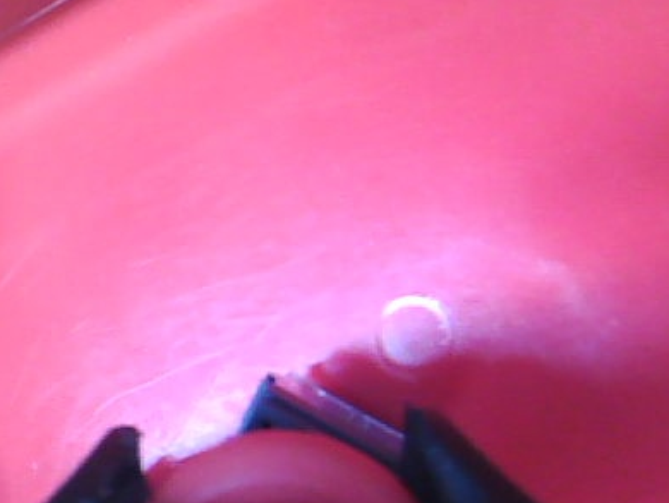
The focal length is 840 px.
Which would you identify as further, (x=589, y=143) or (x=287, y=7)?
(x=287, y=7)

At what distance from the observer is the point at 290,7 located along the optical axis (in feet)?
0.612

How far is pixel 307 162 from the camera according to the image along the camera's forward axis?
18.2 centimetres

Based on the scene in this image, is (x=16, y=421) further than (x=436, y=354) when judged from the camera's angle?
Yes

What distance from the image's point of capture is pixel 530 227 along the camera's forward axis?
168mm

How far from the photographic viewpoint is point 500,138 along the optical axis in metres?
0.171

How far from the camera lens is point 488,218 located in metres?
0.170

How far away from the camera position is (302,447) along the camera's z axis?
0.093 m

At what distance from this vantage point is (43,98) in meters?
0.203

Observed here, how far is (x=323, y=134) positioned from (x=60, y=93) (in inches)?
2.70

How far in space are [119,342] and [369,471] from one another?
4.42 inches

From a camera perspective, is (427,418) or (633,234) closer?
(427,418)

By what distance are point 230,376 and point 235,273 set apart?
0.074 ft

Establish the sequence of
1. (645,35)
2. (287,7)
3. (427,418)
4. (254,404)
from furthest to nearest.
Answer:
1. (287,7)
2. (645,35)
3. (254,404)
4. (427,418)

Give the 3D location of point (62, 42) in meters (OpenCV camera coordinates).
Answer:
(-0.066, -0.051, 0.202)

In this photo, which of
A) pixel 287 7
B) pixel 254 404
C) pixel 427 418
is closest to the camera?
pixel 427 418

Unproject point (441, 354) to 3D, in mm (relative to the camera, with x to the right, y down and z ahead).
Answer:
(21, 20, 170)

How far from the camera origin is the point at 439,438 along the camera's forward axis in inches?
4.11

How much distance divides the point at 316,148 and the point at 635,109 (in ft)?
0.206

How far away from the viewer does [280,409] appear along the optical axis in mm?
137

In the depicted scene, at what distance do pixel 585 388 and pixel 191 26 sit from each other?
0.115 metres

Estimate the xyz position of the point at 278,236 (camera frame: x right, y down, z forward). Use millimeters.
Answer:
(-12, -3, 183)

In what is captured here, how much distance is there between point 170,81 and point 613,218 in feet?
0.329
